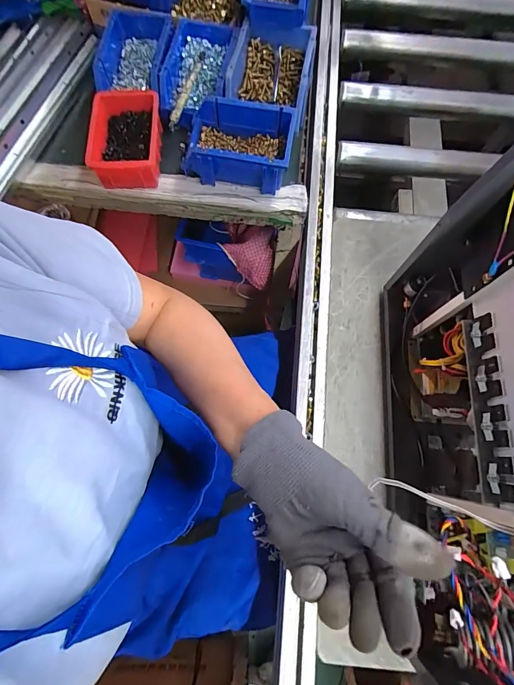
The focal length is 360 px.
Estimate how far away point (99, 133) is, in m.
0.525
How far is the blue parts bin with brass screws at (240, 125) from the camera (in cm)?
54.5
